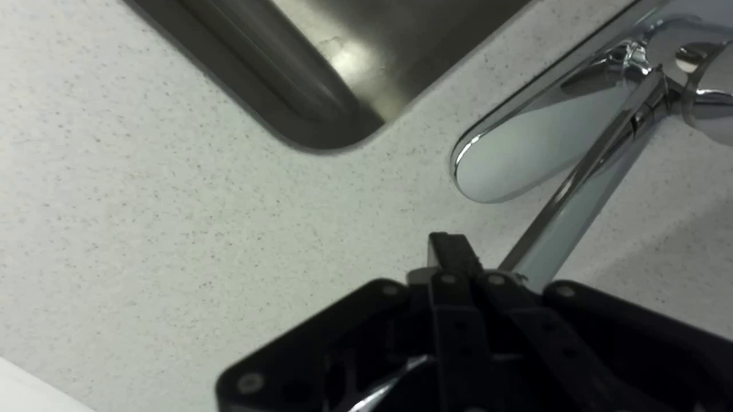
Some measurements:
Query: Say the depth of the spot at <269, 373>. No need to be exact. Use a full sentence.
Result: Measured from the camera, the spot at <269, 373> is 9 cm away.
Query: is the spot at <23, 347> closer than 10 cm to the camera
Write 1 for yes and 0 for no.
Result: 0
Query: Camera-to-spot at <247, 223> range? No need to be exact. Use a full sentence.
Result: Seen from the camera, the spot at <247, 223> lies at a depth of 28 cm.
Query: Work out which of the spot at <595, 35> and the spot at <406, 86> is closer to the camera. Use a full sentence.
Result: Of the spot at <406, 86> and the spot at <595, 35>, the one nearer the lens is the spot at <595, 35>.
Query: depth from camera for the spot at <150, 272>
No need to be exact. Use a full sentence.
Result: Along the camera's viewing axis, the spot at <150, 272> is 29 cm out.
